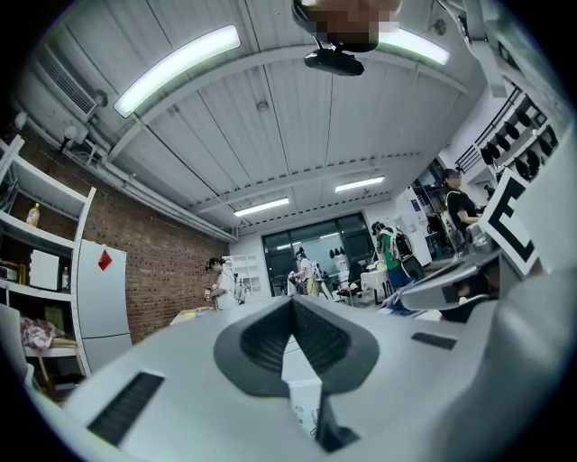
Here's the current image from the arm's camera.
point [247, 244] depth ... 13 ft
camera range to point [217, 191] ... 8 ft
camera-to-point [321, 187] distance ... 10 ft
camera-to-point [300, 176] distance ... 8 ft
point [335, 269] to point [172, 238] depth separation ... 6 ft
